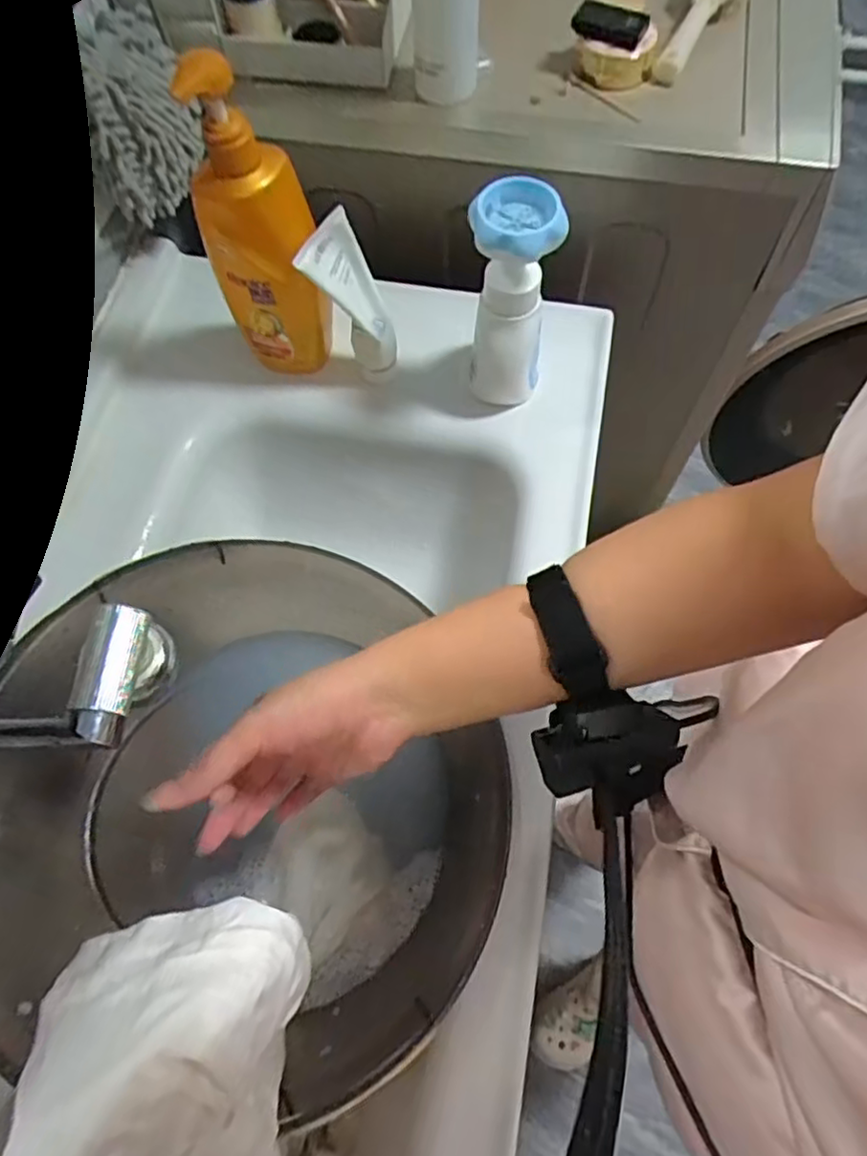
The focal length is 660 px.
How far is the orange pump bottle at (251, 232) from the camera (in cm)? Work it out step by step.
Edges: (198, 49), (305, 374)
Real size ≈ 27.2 cm
Apparent size = √((305 - 198)² + (374 - 49)²) = 342 px
Depth = focal length × real size / apparent size = 660 × 27.2 / 342 = 52.5 cm
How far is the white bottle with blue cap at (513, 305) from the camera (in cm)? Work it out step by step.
Edges: (517, 175), (521, 404)
Real size ≈ 19.4 cm
Apparent size = √((521 - 517)² + (404 - 175)²) = 229 px
Depth = focal length × real size / apparent size = 660 × 19.4 / 229 = 55.9 cm
